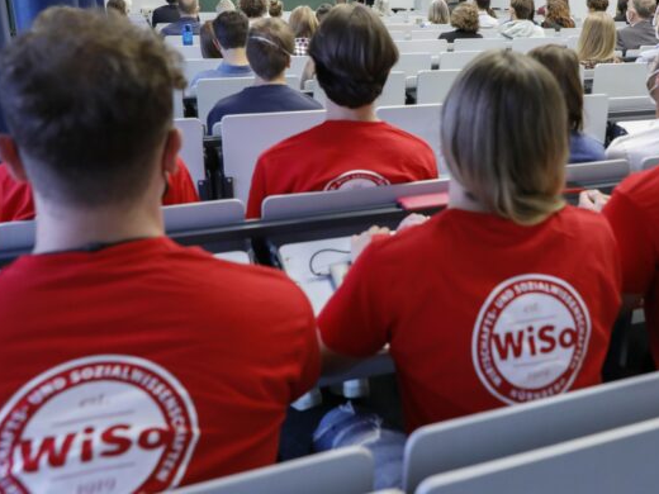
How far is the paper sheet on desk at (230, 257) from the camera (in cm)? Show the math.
Opposite edges: (213, 254), (252, 261)
Real size: about 9.4 cm
Apparent size = sqrt((252 - 213)^2 + (261 - 254)^2) = 40 px
Focal length: about 610 px
Depth = focal length * real size / apparent size = 610 * 9.4 / 40 = 143.3 cm
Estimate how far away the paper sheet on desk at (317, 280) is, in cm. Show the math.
Opposite edges: (317, 240), (317, 314)
Real size: about 17.7 cm
Apparent size = 314 - 240 = 74 px
Depth = focal length * real size / apparent size = 610 * 17.7 / 74 = 145.9 cm
